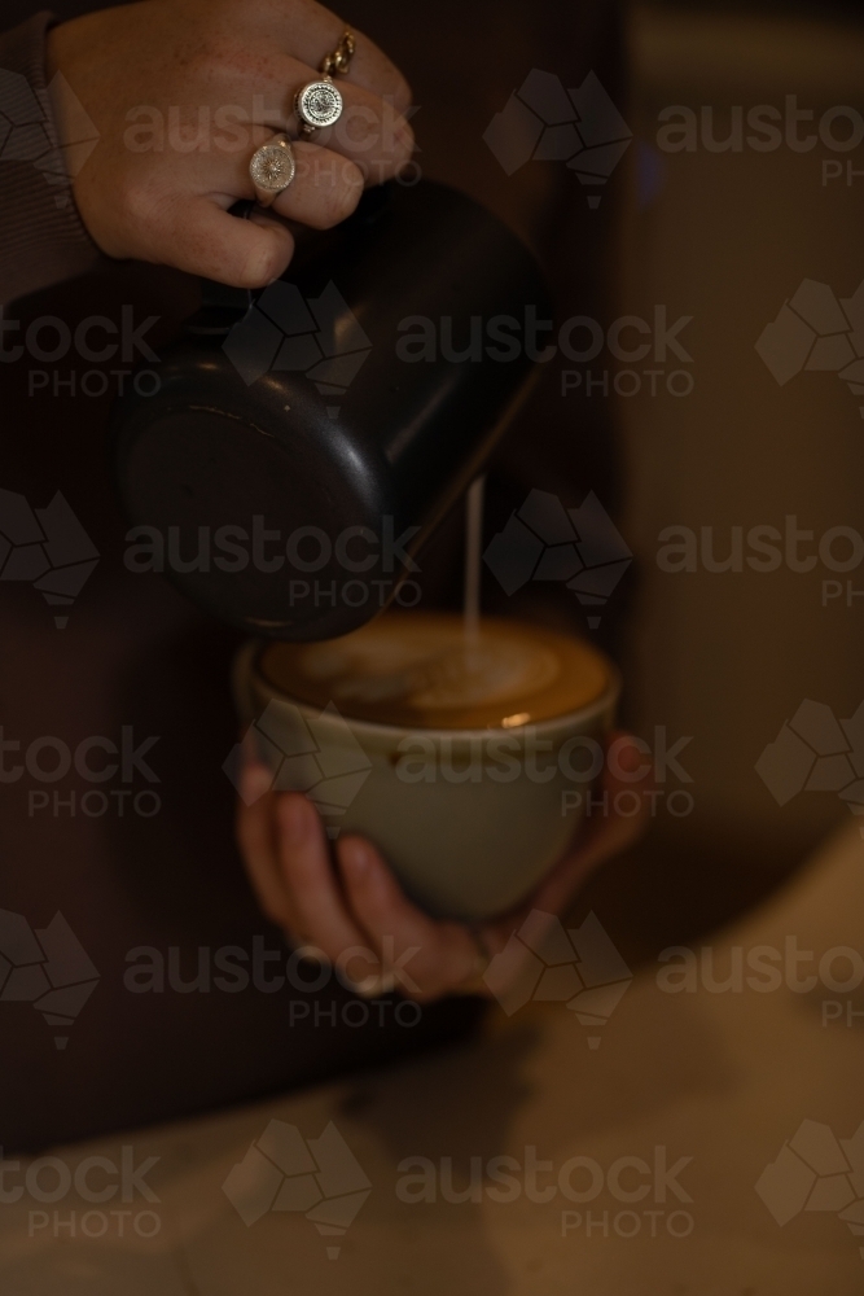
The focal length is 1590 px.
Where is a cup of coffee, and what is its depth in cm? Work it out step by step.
Location: (439, 747)
Edges: (235, 690), (592, 786)
Span in pixels = √((592 - 235)² + (786 - 690)²) = 370 px
Physical span ≈ 10.6 cm
Distance = focal length · physical span / span in pixels = 1590 · 10.6 / 370 = 45.6 cm
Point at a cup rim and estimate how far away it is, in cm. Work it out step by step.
Location: (451, 732)
Edges: (254, 686), (612, 706)
Span in pixels = √((612 - 254)² + (706 - 686)²) = 359 px
Physical span ≈ 10.1 cm
Distance = focal length · physical span / span in pixels = 1590 · 10.1 / 359 = 44.7 cm
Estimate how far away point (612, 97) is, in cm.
59.1
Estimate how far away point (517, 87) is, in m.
0.559
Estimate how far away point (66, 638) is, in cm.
46.9
